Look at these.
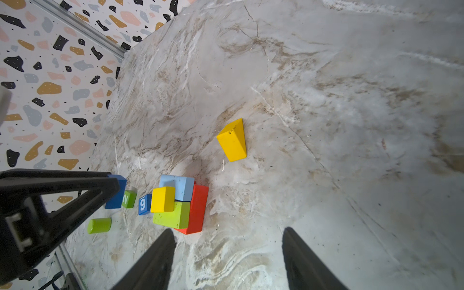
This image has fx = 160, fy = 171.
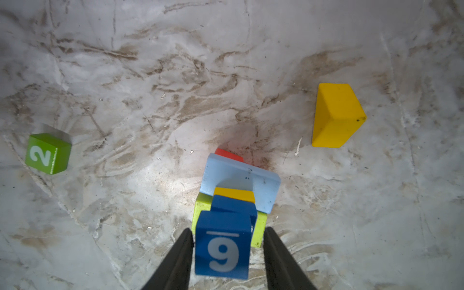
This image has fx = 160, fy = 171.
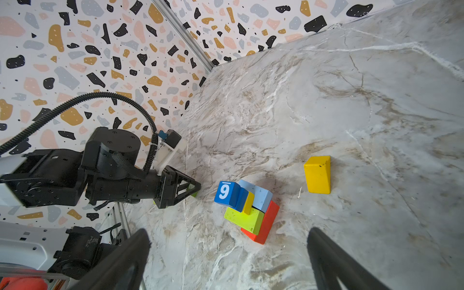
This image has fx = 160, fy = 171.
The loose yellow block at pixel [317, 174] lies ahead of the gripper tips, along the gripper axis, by 12.6 cm.
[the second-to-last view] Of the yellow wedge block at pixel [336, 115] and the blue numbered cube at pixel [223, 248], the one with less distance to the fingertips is the blue numbered cube.
